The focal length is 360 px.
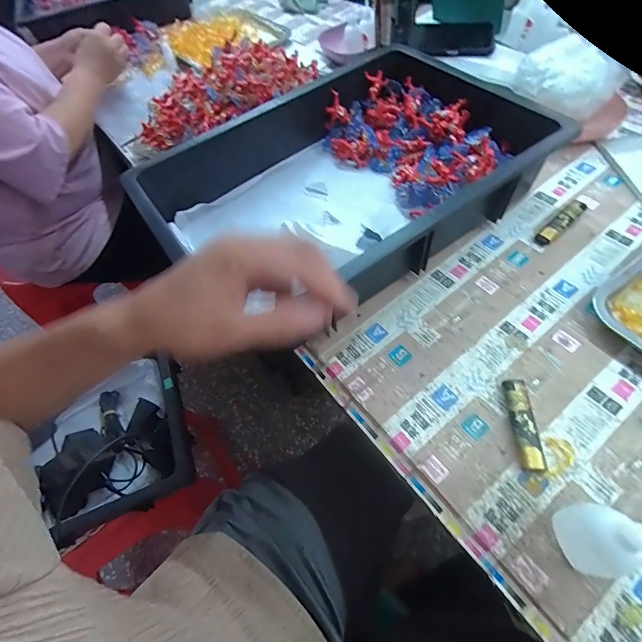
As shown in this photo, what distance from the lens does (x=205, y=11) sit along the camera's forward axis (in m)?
1.074

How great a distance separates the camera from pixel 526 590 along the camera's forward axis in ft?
0.903

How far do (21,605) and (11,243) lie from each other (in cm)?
83.7

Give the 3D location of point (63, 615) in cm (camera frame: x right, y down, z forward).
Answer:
(-14.2, 16.2, 20.0)

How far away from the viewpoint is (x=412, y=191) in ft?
1.527

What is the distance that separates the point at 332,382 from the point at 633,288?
0.329m

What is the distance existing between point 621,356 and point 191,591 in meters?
0.476

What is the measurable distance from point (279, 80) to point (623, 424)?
0.677m

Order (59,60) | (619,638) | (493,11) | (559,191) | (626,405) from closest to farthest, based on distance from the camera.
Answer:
1. (619,638)
2. (626,405)
3. (559,191)
4. (493,11)
5. (59,60)

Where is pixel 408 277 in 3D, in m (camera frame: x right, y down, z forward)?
(0.102, -0.051, 0.427)

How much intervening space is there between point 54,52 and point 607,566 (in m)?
1.214

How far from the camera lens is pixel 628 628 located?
0.841ft

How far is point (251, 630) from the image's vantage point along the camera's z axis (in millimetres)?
322

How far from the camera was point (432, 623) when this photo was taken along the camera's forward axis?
1.330ft

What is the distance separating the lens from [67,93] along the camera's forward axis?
0.675 meters

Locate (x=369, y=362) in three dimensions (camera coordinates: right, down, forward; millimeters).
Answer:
(51, 43, 381)

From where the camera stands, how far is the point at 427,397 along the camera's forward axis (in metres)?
0.356

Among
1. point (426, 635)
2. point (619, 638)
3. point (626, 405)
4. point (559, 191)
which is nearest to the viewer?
point (619, 638)

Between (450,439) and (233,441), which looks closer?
(450,439)

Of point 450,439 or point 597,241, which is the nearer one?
point 450,439

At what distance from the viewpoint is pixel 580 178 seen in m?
0.482

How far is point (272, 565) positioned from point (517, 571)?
254 mm

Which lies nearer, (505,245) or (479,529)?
(479,529)
